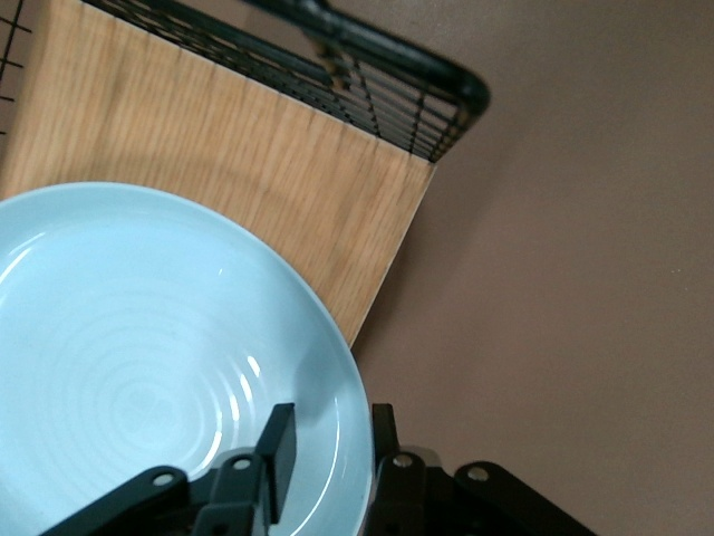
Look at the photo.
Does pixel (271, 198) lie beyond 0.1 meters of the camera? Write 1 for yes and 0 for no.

1

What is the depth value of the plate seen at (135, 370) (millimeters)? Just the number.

162

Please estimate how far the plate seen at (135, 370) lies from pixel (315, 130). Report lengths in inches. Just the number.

4.4

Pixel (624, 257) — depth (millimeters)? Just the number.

302

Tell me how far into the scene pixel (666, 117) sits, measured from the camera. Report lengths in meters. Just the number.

0.284

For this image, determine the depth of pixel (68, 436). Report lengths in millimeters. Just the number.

169

